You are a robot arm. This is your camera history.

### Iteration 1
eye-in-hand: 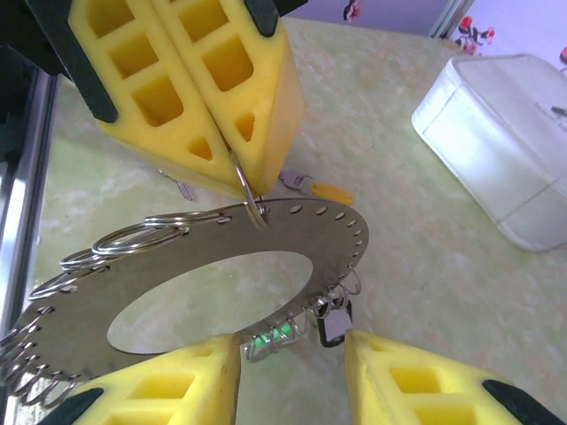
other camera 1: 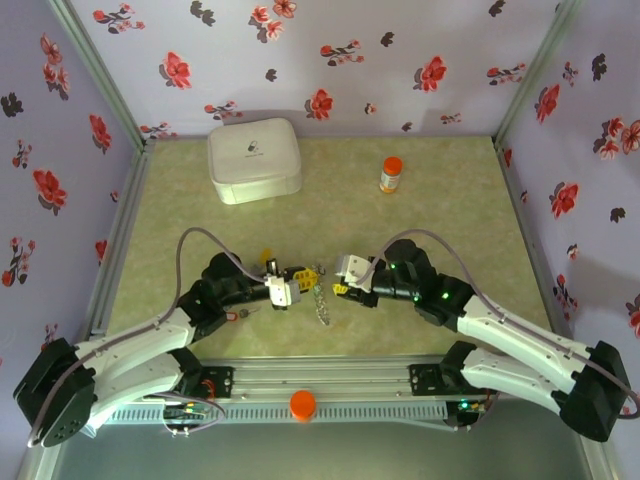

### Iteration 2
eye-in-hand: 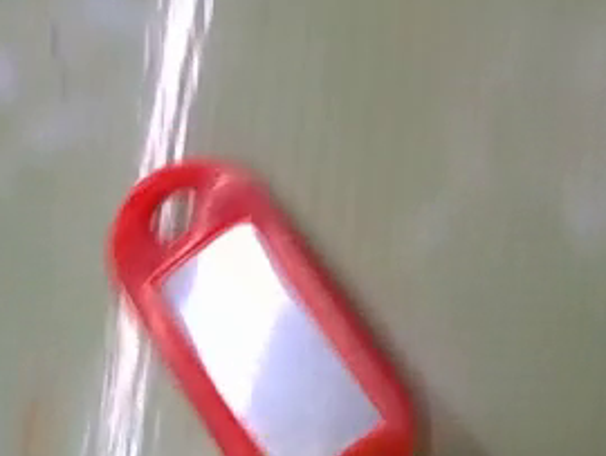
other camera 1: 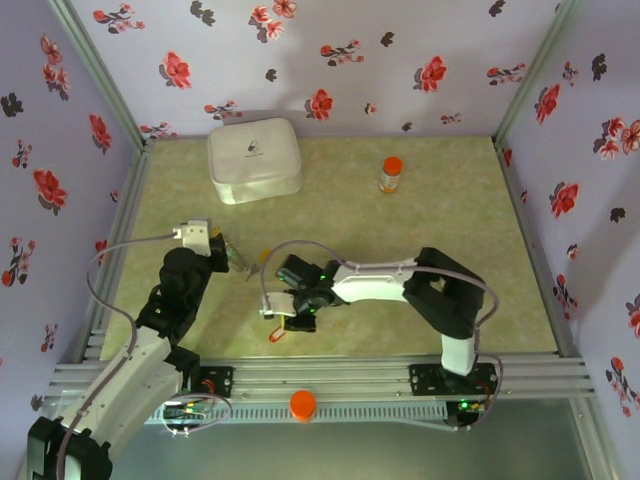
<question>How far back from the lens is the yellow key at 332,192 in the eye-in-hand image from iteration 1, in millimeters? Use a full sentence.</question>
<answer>The yellow key at 332,192 in the eye-in-hand image from iteration 1 lies at roughly 376 millimetres from the camera.</answer>
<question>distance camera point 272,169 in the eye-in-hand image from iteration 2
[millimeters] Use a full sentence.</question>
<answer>The camera is separated from point 272,169 in the eye-in-hand image from iteration 2 by 110 millimetres.</answer>
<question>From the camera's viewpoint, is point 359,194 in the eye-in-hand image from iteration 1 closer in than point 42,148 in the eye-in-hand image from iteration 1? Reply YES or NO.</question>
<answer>NO.</answer>
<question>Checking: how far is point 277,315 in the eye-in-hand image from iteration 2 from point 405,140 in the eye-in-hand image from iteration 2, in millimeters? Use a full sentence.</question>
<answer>The distance from point 277,315 in the eye-in-hand image from iteration 2 to point 405,140 in the eye-in-hand image from iteration 2 is 27 millimetres.</answer>
